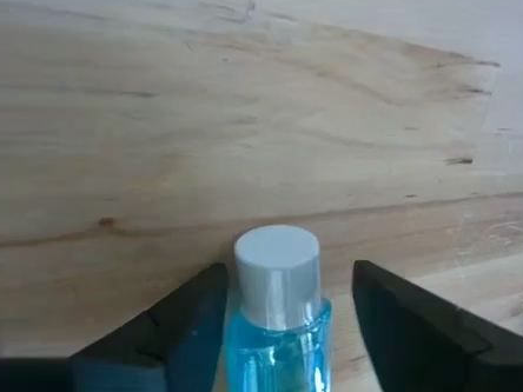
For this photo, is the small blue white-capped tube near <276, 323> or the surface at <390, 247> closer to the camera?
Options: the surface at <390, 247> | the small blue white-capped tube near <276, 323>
the small blue white-capped tube near <276, 323>
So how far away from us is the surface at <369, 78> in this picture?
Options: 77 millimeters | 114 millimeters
114 millimeters
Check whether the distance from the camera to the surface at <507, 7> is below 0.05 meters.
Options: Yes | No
No
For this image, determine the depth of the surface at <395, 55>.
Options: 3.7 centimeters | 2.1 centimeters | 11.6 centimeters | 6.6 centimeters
11.6 centimeters
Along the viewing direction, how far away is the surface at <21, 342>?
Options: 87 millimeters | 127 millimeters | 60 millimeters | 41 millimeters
87 millimeters
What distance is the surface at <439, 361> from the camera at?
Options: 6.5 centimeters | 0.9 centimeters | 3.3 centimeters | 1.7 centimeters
6.5 centimeters
